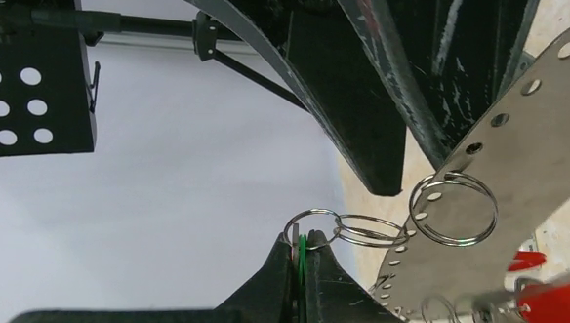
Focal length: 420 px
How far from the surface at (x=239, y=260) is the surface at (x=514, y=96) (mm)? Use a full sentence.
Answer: The straight-line distance between the surface at (x=514, y=96) and the surface at (x=239, y=260) is 699 mm.
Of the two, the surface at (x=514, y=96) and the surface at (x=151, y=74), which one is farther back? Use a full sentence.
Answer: Ranking the surface at (x=514, y=96) and the surface at (x=151, y=74) by depth, the farther comes out as the surface at (x=151, y=74).
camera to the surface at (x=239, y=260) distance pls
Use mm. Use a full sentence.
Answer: The surface at (x=239, y=260) appears at a camera distance of 767 mm.
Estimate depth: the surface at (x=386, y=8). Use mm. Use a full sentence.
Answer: Relative to the camera, the surface at (x=386, y=8) sits at a depth of 102 mm.
